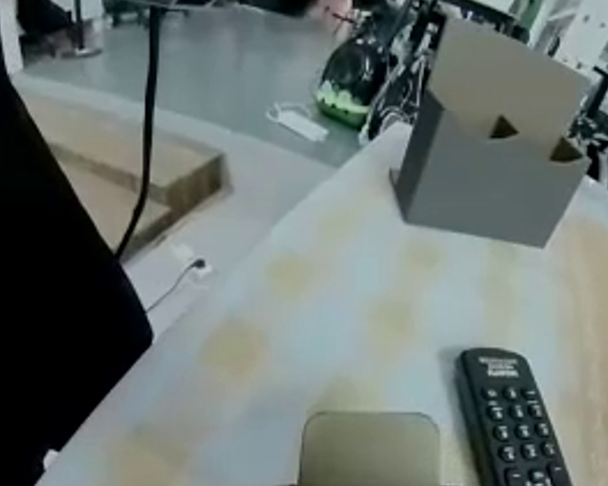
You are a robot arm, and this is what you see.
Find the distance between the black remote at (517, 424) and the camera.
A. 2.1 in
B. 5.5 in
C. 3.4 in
B.
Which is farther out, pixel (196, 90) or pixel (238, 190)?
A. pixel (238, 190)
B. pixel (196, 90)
B.
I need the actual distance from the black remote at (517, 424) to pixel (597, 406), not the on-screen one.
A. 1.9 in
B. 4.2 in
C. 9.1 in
B.
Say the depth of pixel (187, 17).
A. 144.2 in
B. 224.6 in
A.
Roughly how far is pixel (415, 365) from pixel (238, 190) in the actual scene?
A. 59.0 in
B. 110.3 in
A.
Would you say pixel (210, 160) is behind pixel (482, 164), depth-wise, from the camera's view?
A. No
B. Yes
B.
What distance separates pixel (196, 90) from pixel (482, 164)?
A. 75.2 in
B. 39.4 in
A.
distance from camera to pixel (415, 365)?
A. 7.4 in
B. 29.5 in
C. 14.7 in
A.
